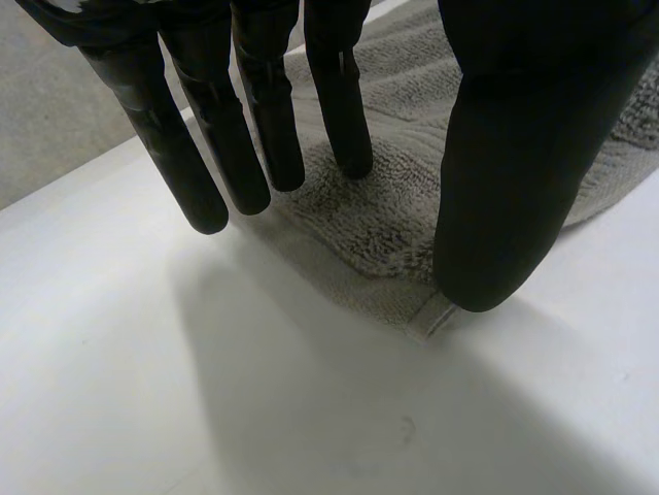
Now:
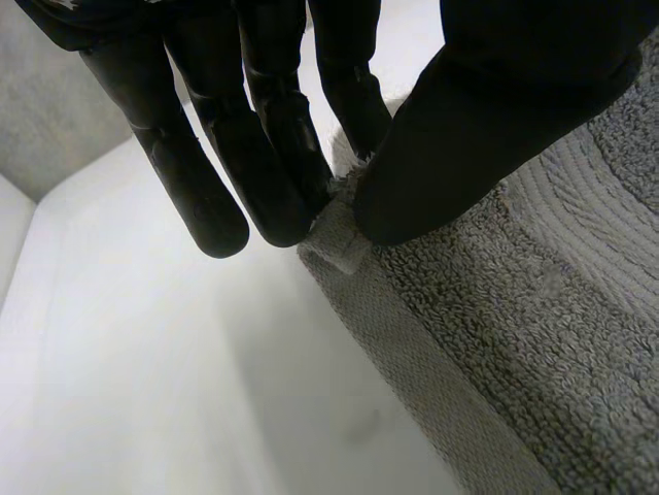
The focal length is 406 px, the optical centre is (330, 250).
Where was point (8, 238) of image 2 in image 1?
out of view
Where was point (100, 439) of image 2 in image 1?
out of view
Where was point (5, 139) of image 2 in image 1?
out of view
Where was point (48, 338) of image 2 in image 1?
out of view
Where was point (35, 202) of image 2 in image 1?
out of view
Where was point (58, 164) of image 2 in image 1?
out of view
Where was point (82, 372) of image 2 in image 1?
out of view
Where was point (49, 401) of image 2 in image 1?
out of view
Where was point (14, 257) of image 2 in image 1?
out of view
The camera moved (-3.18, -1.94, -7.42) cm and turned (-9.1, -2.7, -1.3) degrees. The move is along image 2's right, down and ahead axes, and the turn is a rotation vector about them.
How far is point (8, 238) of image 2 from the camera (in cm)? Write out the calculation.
In image 1: out of view, so can't triangulate
Depth ≈ 47.2 cm
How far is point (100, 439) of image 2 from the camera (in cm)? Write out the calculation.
In image 1: out of view, so can't triangulate
Depth ≈ 22.1 cm
